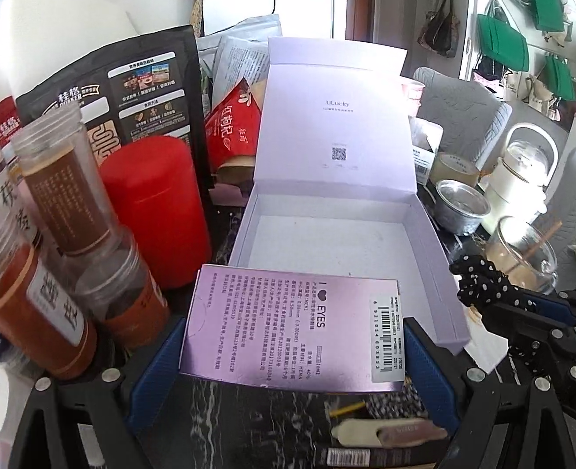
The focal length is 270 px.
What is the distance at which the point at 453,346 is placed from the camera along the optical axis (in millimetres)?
186

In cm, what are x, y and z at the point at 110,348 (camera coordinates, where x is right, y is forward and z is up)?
(-13.3, 15.7, -8.3)

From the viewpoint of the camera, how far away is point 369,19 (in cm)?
267.7

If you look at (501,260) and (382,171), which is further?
(382,171)

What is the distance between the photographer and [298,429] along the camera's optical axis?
18.3 centimetres

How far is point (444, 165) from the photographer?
437mm

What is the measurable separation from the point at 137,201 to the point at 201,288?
0.142 m

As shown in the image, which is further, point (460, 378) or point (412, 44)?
point (412, 44)

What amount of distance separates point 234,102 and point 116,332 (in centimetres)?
35.8

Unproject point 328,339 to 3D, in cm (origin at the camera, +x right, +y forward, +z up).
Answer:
(1.6, 9.8, -4.1)

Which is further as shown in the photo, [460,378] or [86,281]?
[86,281]

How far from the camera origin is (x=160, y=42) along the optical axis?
23.9cm

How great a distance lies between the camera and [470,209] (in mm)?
377

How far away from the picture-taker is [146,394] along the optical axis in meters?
0.066

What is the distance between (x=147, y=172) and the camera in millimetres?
206

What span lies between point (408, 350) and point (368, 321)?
0.068ft

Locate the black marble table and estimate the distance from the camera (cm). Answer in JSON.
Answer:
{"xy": [248, 429], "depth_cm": 18.3}

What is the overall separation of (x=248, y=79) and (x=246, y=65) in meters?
0.031
